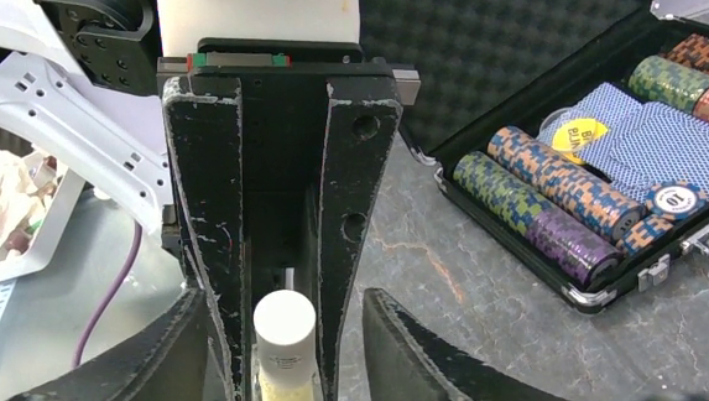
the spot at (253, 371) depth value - 16.1 cm.
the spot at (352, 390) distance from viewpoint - 47.1 cm.
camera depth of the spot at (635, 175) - 49.4 cm.
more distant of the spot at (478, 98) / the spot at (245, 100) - The spot at (478, 98).
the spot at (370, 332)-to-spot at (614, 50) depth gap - 46.1 cm.
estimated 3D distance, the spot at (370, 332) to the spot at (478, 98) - 49.0 cm.
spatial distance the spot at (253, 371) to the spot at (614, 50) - 56.0 cm.
